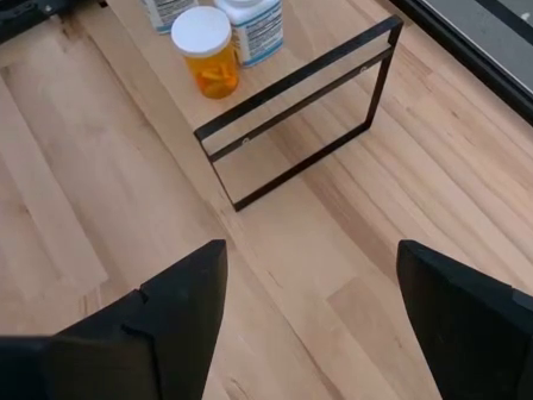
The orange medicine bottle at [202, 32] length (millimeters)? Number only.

73

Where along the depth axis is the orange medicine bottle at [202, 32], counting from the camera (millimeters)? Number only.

292

